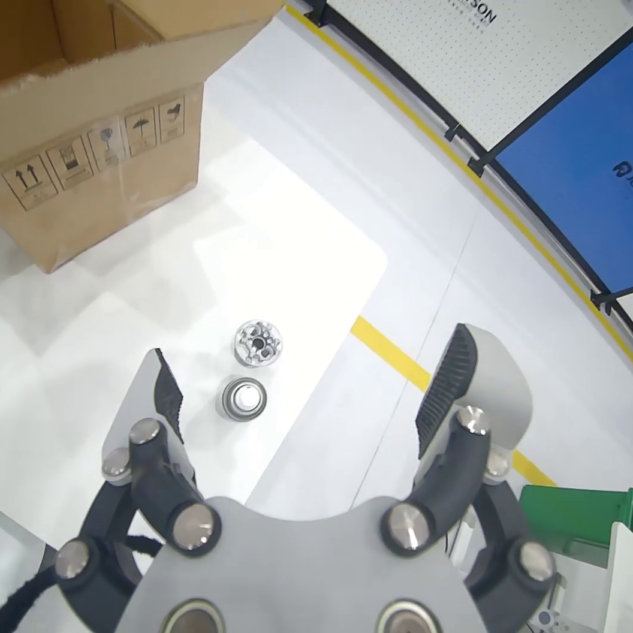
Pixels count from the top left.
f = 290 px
Seen from the camera, which is farther off, the green bin or the can?
Options: the can | the green bin
the green bin

How much is the width of the can?
Options: 0.9in | 1.8in
1.8in

